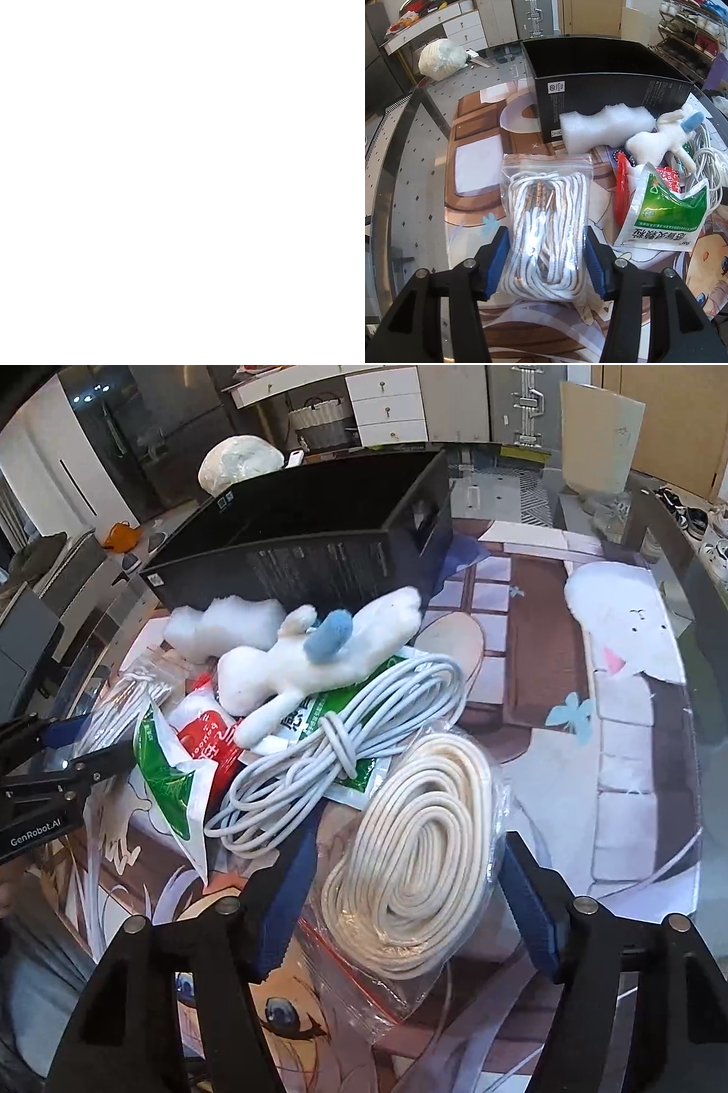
- Figure out whether pixel x=242, y=887 or pixel x=287, y=1008 is nearer the camera.
a. pixel x=287, y=1008
b. pixel x=242, y=887
- a
- Is pixel x=540, y=776 in excess of 25 centimetres from the lens?
a. Yes
b. No
- b
- I want to know how far pixel x=665, y=897 is from the camera.
a. 5.6 centimetres
b. 3.6 centimetres
c. 2.3 centimetres
d. 8.8 centimetres
- d
- Is pixel x=194, y=508 farther from the camera than pixel x=522, y=742, or is it the other way around?
a. pixel x=194, y=508
b. pixel x=522, y=742
- a
- If I'm looking through this camera, how far away is pixel x=372, y=752?
a. 26.9 centimetres
b. 3.7 centimetres
c. 7.1 centimetres
d. 13.9 centimetres
- d
- How much is the distance from pixel x=242, y=887 to pixel x=194, y=508?
a. 255.6 centimetres
b. 542.6 centimetres
c. 120.4 centimetres
- a
